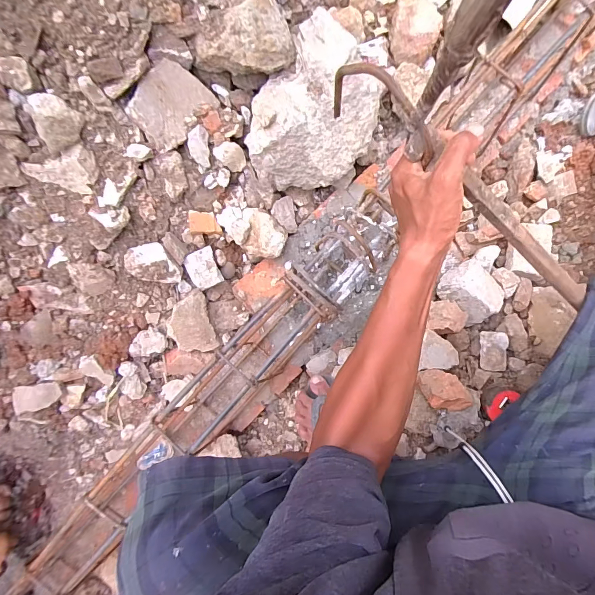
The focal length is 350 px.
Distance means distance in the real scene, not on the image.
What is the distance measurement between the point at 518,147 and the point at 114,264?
0.841m

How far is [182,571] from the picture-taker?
0.248m

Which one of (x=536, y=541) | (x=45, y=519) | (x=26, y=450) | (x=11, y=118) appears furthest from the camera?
(x=45, y=519)

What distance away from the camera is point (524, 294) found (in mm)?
642

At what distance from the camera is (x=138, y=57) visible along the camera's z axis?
23.71 inches

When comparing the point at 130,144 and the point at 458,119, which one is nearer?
the point at 130,144

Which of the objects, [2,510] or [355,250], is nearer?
[355,250]

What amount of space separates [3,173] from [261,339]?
1.661 feet

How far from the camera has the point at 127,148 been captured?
645mm

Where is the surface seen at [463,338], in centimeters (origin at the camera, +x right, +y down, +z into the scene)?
(32.5, 8.3, 65.7)

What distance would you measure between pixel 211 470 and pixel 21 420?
55.3 centimetres

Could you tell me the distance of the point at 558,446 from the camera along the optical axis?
0.389 meters

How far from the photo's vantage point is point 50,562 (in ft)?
2.285

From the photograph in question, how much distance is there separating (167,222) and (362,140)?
401mm

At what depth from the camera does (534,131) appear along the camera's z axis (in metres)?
0.732

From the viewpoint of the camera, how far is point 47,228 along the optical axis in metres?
0.669

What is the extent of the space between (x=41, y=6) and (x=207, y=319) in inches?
20.67

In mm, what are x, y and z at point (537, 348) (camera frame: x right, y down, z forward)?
(444, 96, 614)

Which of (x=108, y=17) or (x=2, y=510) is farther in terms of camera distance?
(x=2, y=510)

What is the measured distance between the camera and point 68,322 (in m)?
0.692

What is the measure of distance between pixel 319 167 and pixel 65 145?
41.9cm

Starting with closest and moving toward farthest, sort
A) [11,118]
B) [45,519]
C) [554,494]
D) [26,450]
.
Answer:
[554,494]
[11,118]
[26,450]
[45,519]

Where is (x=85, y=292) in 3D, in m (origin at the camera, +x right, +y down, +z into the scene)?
(-0.400, -0.005, 0.696)
